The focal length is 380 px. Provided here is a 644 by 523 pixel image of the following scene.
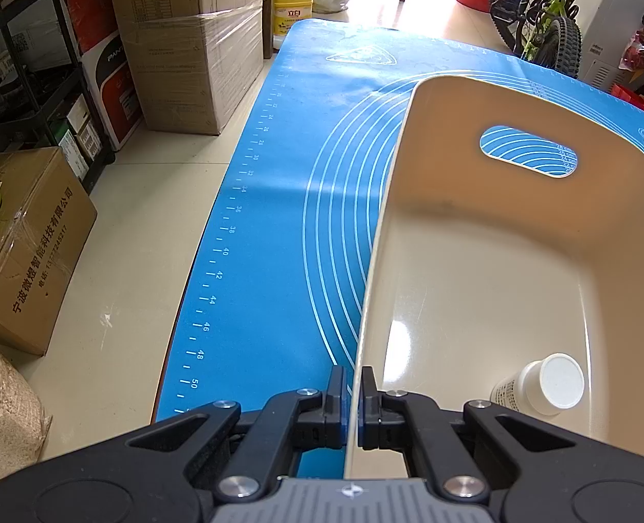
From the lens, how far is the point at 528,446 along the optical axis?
0.219ft

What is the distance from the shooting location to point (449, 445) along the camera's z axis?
0.221 ft

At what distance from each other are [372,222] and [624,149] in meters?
0.21

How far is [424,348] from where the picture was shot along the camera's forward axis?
24.1 centimetres

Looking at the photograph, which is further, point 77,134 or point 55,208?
point 77,134

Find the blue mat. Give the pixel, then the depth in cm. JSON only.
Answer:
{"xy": [301, 164], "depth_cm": 32.7}

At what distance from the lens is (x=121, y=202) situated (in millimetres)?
872

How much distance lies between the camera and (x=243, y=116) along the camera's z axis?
1041mm

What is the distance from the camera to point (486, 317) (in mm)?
254

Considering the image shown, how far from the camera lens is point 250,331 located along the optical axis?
248mm

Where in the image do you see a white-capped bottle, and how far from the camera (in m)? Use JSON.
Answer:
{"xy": [548, 385], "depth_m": 0.171}

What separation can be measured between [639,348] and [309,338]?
231 mm

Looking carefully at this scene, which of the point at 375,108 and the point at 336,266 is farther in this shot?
the point at 375,108

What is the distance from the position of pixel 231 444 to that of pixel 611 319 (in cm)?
28.2

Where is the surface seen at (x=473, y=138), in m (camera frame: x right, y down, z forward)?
(0.104, -0.088, 0.246)

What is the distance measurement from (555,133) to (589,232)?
3.83 inches

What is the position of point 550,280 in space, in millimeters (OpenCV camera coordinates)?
(183, 14, 271)

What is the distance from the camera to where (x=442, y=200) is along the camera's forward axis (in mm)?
291

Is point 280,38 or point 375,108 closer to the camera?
point 375,108

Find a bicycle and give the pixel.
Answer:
(543, 15)
